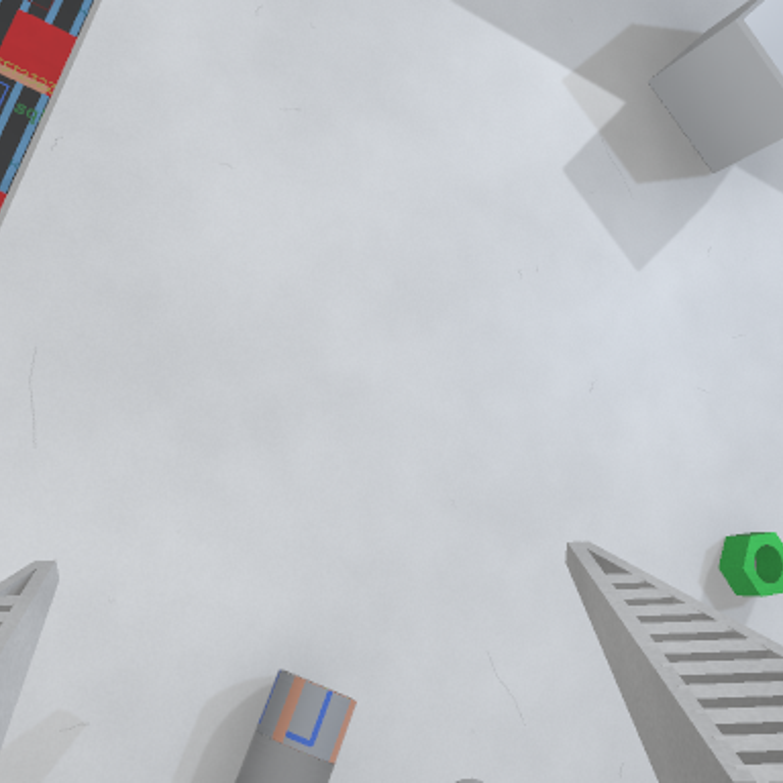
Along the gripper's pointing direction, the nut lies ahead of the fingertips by 0.09 m.
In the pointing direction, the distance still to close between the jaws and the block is 0.15 m.
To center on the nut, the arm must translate right.
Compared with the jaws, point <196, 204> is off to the left.
